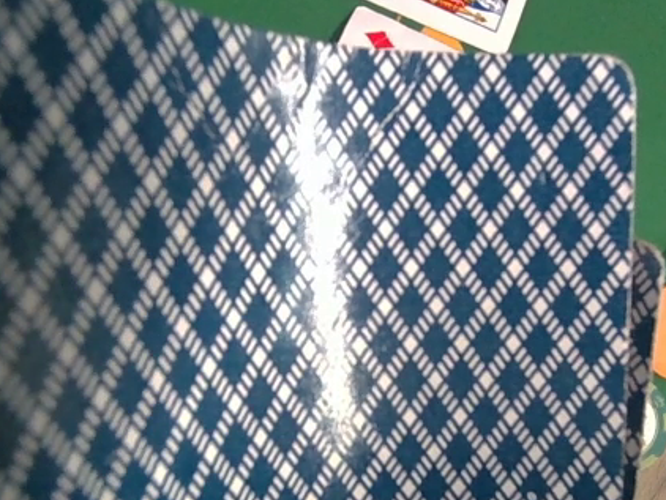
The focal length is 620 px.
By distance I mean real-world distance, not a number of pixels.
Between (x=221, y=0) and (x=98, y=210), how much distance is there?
0.277 m

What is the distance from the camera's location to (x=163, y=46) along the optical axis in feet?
0.167

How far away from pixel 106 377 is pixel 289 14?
0.912 feet

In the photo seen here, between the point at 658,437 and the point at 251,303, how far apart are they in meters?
0.245

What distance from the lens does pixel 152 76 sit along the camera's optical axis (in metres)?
0.051

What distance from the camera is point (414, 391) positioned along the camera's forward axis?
2.11 inches

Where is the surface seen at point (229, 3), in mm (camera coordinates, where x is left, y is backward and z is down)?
(48, -300, -115)

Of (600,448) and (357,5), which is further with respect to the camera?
(357,5)

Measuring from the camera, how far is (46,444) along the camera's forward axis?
0.158ft

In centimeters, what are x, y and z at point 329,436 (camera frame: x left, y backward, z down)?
(0.0, -5.4, 1.6)

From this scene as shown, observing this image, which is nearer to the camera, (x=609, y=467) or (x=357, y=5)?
(x=609, y=467)

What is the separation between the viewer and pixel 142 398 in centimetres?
5.2

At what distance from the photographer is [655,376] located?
0.958 feet

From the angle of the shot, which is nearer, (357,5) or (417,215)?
(417,215)

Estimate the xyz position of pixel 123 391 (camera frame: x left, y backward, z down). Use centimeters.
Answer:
(1.7, -5.1, 1.2)

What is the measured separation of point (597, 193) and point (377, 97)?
0.81 inches

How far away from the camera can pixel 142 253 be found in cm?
5.2

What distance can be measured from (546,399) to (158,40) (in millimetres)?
44

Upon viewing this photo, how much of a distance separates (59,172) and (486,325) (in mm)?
36

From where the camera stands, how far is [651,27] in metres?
0.308

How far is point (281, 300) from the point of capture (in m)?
0.054
